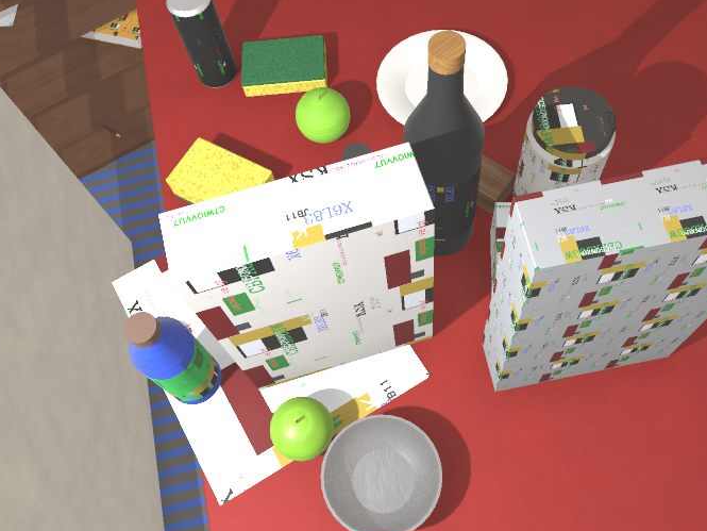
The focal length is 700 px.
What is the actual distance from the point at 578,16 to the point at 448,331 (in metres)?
0.48

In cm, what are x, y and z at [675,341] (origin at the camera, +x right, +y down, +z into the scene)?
(31.8, 7.4, 68.1)

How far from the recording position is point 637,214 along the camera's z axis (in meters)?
0.47

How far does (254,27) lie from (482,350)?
555 mm

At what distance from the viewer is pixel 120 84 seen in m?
1.94

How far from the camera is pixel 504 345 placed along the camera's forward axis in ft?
2.06

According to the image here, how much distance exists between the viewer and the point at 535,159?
71.3 centimetres

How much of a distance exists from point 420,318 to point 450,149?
0.17 m

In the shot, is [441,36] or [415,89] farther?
[415,89]

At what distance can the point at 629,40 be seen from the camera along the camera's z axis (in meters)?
0.92

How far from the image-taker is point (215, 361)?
761 millimetres

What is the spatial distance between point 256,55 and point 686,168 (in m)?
0.61

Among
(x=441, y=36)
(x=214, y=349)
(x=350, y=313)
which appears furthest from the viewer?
(x=214, y=349)

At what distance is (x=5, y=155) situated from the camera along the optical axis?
1.28 m

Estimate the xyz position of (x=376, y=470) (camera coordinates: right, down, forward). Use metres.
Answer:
(0.024, 0.209, 0.709)

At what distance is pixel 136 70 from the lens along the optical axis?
1951mm

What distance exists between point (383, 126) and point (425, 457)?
1.376ft

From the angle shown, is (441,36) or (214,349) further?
(214,349)

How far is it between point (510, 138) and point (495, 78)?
87 mm

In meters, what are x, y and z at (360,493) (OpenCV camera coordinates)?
(0.008, 0.229, 0.701)

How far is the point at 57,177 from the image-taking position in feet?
4.93

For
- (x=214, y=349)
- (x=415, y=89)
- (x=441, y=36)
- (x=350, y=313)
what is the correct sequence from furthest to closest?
(x=415, y=89)
(x=214, y=349)
(x=350, y=313)
(x=441, y=36)
